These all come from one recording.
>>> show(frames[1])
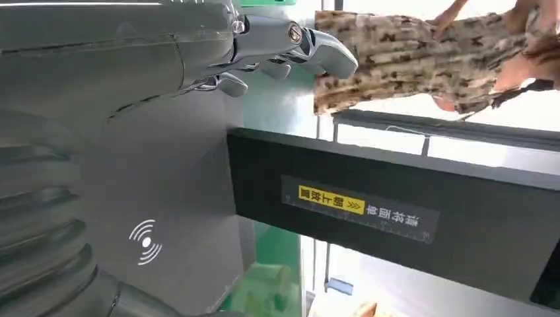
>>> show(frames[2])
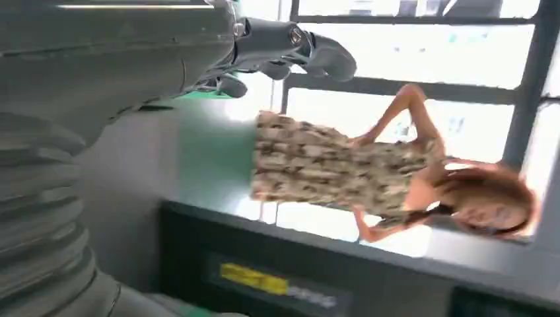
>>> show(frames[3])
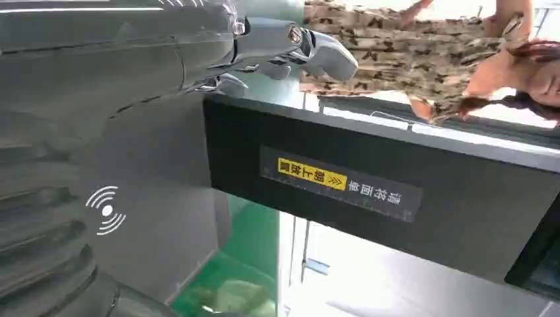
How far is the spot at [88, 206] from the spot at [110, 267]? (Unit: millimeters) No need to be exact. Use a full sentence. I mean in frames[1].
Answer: The spot at [88, 206] and the spot at [110, 267] are 65 mm apart.
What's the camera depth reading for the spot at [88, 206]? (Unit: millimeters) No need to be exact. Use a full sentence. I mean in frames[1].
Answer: The camera is separated from the spot at [88, 206] by 238 mm.
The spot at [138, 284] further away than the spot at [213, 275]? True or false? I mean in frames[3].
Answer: false
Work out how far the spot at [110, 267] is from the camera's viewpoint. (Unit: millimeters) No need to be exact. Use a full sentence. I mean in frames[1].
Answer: The distance from the camera to the spot at [110, 267] comes out to 260 mm.
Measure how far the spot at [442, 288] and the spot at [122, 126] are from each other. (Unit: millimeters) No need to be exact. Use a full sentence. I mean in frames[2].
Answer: Taking depth into account, the spot at [442, 288] and the spot at [122, 126] are 399 mm apart.
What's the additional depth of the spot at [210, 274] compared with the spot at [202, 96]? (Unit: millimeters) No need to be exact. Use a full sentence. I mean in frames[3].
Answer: Depth-wise, the spot at [210, 274] exceeds the spot at [202, 96] by 100 mm.
